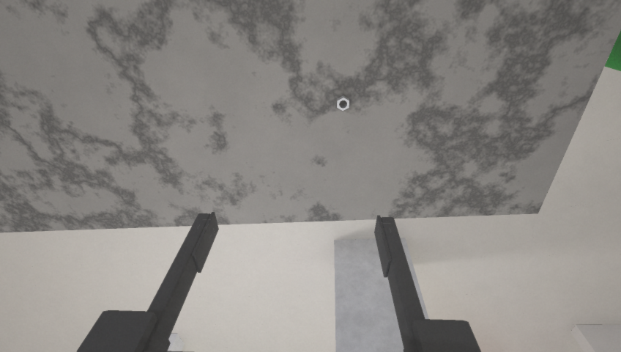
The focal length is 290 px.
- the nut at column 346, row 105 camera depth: 31.0 cm
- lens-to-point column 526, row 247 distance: 171.0 cm
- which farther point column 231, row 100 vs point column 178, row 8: Point column 231, row 100
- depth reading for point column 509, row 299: 199.8 cm
